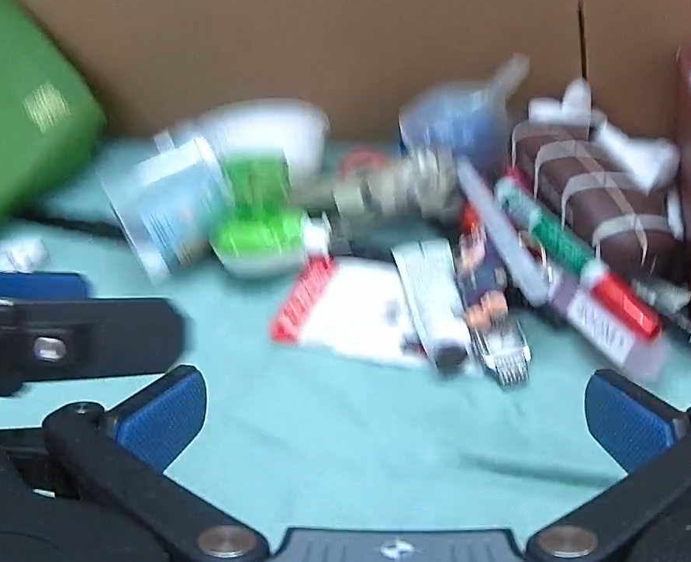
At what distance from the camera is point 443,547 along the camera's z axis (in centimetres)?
6.0

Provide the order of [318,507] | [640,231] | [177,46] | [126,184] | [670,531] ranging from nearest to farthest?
[670,531] < [318,507] < [640,231] < [126,184] < [177,46]

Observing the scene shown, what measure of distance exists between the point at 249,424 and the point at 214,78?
36.8 centimetres

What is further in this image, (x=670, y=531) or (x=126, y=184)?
(x=126, y=184)

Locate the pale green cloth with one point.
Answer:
(367, 428)

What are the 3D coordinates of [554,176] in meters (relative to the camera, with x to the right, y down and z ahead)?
(0.128, -0.063, 0.335)

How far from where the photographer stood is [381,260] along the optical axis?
0.382 metres

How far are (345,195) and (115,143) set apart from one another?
0.391 metres

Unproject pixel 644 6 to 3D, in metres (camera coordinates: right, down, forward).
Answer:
(0.208, -0.192, 0.334)

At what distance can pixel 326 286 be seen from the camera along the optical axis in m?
0.369

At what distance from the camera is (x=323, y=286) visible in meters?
0.370

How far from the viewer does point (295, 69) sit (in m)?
0.491

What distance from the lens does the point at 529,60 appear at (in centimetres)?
39.9

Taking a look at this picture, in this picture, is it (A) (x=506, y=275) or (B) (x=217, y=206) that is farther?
(B) (x=217, y=206)

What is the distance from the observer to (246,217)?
1.280ft

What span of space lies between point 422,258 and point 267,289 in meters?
0.106

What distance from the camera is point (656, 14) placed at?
0.333m

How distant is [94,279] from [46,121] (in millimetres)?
240
